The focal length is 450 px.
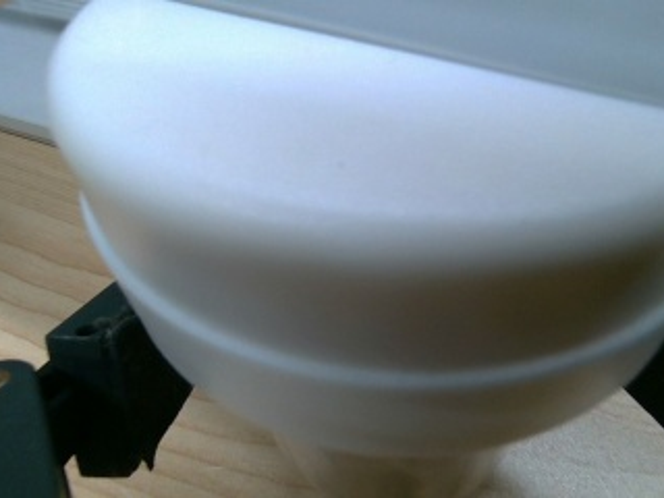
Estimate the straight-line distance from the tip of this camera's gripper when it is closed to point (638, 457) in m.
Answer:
0.085

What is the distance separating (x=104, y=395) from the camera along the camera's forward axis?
0.069 m

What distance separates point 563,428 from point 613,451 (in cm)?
1.4

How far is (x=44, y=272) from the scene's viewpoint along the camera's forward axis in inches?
7.34

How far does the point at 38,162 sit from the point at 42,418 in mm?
220

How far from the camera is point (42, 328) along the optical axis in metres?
0.168

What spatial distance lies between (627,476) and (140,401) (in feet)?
0.412

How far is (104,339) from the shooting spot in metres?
0.067

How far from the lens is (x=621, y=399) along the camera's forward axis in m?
0.130

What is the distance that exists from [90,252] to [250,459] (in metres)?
0.113

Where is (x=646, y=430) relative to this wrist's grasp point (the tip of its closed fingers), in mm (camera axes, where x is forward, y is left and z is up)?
(12, -74, -44)

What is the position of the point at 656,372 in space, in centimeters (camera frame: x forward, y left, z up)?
(7.3, -5.6, -2.1)

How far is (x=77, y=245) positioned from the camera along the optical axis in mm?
194

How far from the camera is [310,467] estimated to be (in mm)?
114

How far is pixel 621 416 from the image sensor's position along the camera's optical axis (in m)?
0.127

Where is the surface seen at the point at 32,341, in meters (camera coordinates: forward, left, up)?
(0.166, 0.105, -0.033)

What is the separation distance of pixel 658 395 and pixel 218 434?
0.114 meters

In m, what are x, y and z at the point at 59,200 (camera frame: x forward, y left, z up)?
(0.215, 0.125, 0.022)

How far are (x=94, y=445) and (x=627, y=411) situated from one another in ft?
0.453

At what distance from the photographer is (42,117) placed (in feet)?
0.765
